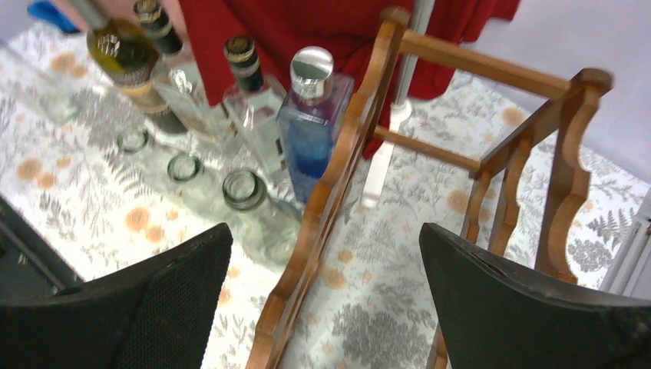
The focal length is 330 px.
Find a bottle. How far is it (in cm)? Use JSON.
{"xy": [312, 109], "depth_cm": 28.5}
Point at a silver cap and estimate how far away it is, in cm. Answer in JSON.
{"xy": [312, 61], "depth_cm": 26.2}
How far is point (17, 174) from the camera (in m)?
0.555
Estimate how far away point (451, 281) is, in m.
0.112
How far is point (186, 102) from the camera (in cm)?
42.1
